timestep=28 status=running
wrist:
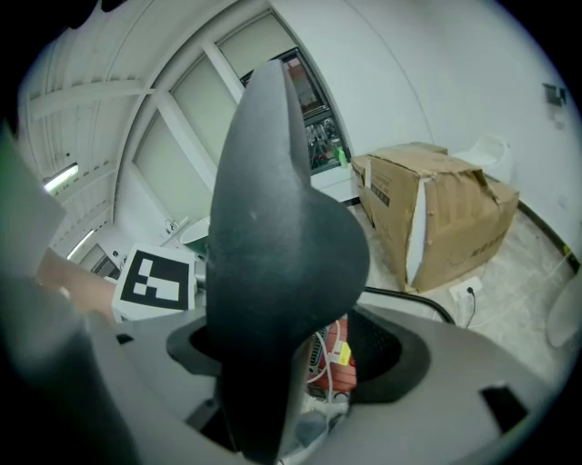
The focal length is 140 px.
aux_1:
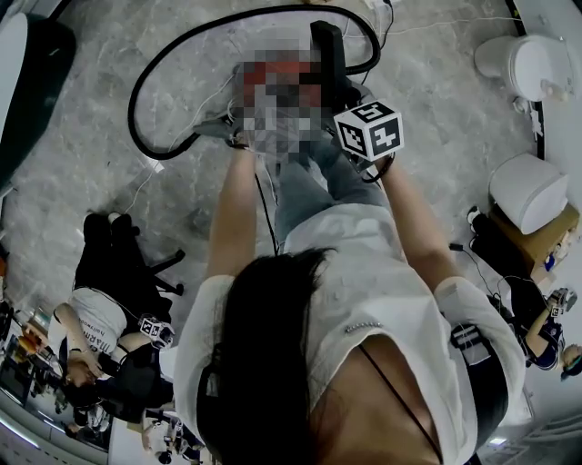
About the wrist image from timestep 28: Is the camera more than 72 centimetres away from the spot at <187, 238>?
Yes
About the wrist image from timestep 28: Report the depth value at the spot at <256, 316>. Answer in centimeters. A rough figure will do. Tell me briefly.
Somewhere near 7 centimetres.
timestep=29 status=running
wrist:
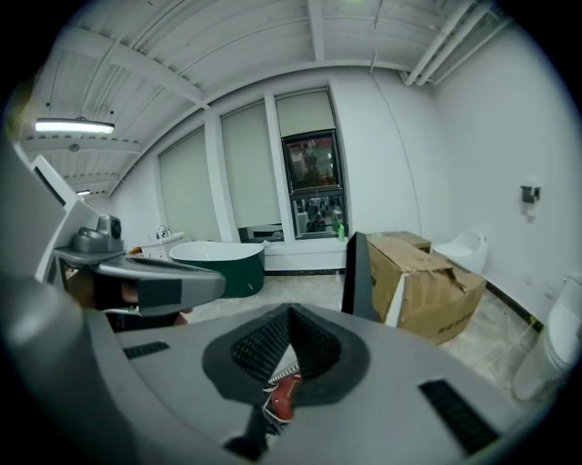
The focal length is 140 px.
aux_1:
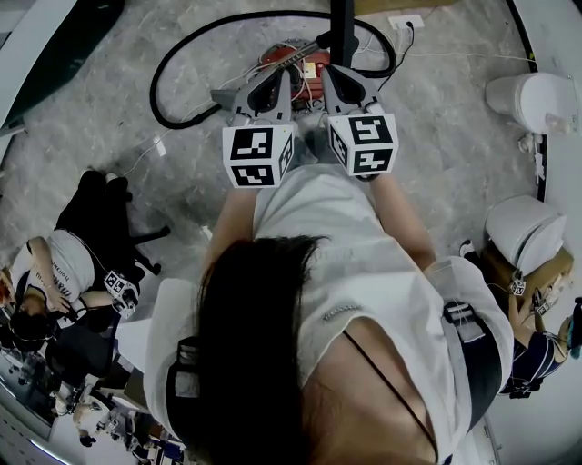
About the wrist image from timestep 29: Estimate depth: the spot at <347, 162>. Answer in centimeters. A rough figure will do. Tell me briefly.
Somewhere near 138 centimetres.
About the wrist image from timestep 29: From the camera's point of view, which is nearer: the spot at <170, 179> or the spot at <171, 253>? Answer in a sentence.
The spot at <171, 253> is the nearer one.
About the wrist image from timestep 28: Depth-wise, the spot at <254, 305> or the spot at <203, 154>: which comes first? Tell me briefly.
The spot at <254, 305>, by the look of it.
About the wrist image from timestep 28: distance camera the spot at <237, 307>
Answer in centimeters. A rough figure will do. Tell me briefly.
7 centimetres, roughly.
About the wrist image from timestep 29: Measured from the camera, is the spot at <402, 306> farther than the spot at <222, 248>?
No
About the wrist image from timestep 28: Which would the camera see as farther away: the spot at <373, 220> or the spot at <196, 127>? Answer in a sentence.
The more distant is the spot at <196, 127>.
